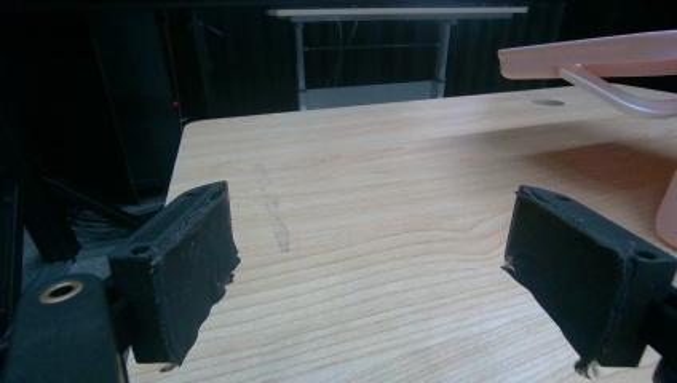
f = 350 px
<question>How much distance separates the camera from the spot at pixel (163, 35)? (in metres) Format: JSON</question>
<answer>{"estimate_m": 1.203}</answer>
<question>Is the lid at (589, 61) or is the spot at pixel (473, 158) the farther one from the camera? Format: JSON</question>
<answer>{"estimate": "spot at pixel (473, 158)"}</answer>
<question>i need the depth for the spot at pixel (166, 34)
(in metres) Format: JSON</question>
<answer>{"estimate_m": 1.190}</answer>
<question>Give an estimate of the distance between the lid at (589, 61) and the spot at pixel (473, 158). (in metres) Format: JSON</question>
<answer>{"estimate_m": 0.148}</answer>
